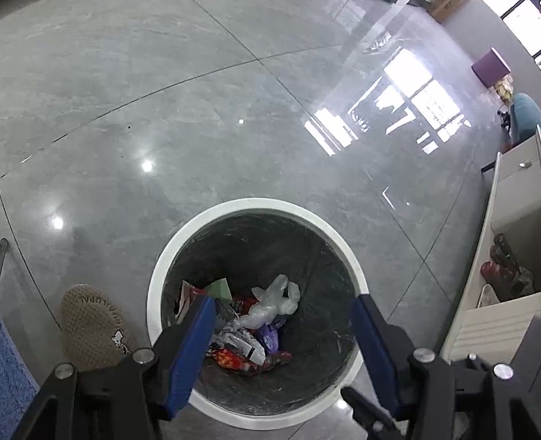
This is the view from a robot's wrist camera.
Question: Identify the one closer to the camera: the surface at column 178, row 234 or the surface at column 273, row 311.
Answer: The surface at column 178, row 234.

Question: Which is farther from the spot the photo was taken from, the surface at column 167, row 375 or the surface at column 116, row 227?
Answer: The surface at column 116, row 227.

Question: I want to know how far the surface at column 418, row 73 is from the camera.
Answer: About 51.6 inches.

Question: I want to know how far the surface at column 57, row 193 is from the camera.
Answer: About 18.1 inches.

